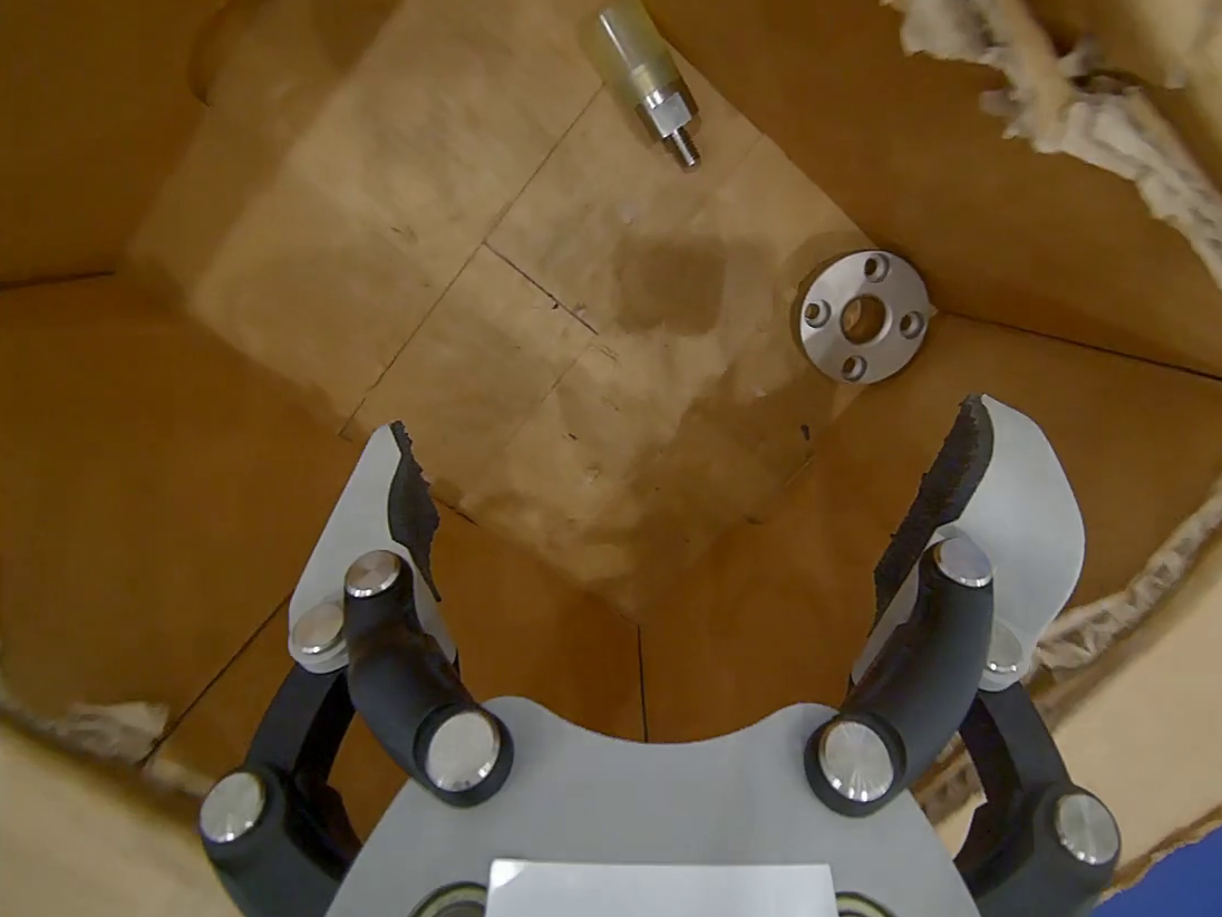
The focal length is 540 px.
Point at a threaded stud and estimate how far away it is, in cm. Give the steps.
Pixel: (646, 80)
Edge pixels: (626, 102), (678, 68)
Size in pixels = sqrt((678 - 626)^2 + (102 - 68)^2) = 62 px
Actual size ≈ 2.3 cm
Depth = focal length * actual size / size in pixels = 540 * 2.3 / 62 = 20.0 cm
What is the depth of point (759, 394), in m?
0.258
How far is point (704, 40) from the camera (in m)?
0.191
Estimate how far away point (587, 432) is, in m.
0.256
